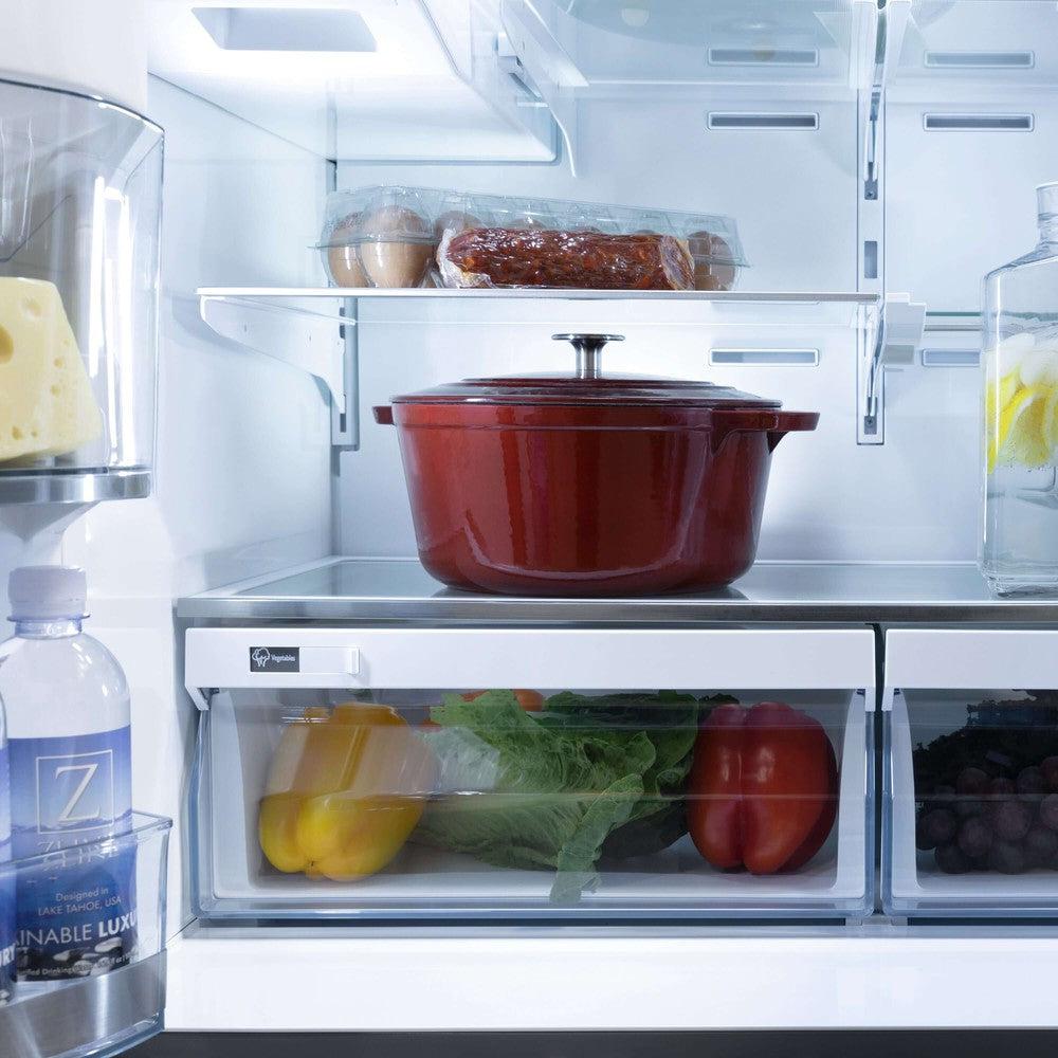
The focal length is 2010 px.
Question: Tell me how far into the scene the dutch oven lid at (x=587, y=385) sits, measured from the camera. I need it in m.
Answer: 1.29 m.

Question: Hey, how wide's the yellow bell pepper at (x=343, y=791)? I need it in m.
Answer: It's about 0.10 m across.

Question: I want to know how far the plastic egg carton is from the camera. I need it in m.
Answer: Maybe 1.39 m.

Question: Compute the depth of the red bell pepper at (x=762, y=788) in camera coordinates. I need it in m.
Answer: 1.28 m or so.

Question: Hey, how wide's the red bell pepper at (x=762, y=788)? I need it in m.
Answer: Close to 0.09 m.

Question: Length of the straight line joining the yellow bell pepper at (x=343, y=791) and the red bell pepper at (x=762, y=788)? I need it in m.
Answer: It comes to 0.27 m.

